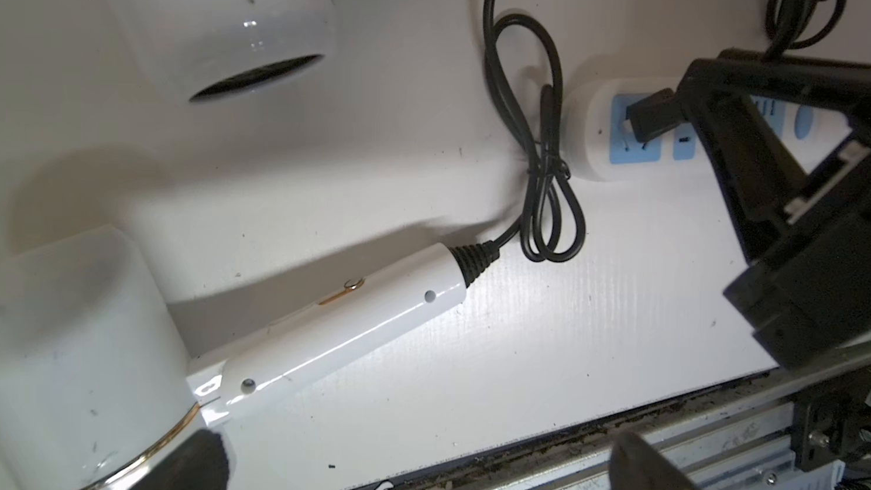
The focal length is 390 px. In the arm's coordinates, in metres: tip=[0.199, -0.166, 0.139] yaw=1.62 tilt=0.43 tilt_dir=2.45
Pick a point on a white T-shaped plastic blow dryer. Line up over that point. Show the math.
White T-shaped plastic blow dryer: at (331, 329)
Going straight down, the gripper lands at: (357, 312)
Gap right in the image ≈ -0.012 m
Gap up in the image ≈ -0.006 m
Image right, in the arm's axes = (cos(yaw), sin(yaw)) = (cos(1.62), sin(1.62)) = (-0.049, 0.999)
Image up, in the arm's axes = (-sin(yaw), cos(yaw)) = (-0.999, -0.049)
Move = gap right × image right + gap up × image up = -0.012 × (-0.049, 0.999) + (-0.006) × (-0.999, -0.049) = (0.007, -0.012) m
Goal = tip + move = (0.199, -0.166) + (0.007, -0.012) = (0.206, -0.178) m
Distance to move = √(0.007² + (-0.012)²) = 0.014 m
Already lined up (within 0.02 m)? 0.014 < 0.02, so yes
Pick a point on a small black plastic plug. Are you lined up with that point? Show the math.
Small black plastic plug: at (650, 117)
Going straight down, the gripper lands at: (357, 312)
Gap right in the image ≈ 0.150 m
Gap up in the image ≈ 0.086 m
Image right, in the arm's axes = (cos(yaw), sin(yaw)) = (cos(1.62), sin(1.62)) = (-0.049, 0.999)
Image up, in the arm's axes = (-sin(yaw), cos(yaw)) = (-0.999, -0.049)
Move = gap right × image right + gap up × image up = 0.150 × (-0.049, 0.999) + 0.086 × (-0.999, -0.049) = (-0.093, 0.146) m
Goal = tip + move = (0.199, -0.166) + (-0.093, 0.146) = (0.106, -0.020) m
Distance to move = √((-0.093)² + 0.146²) = 0.173 m
Lined up (within 0.02 m)? 0.173 ≥ 0.02, so no
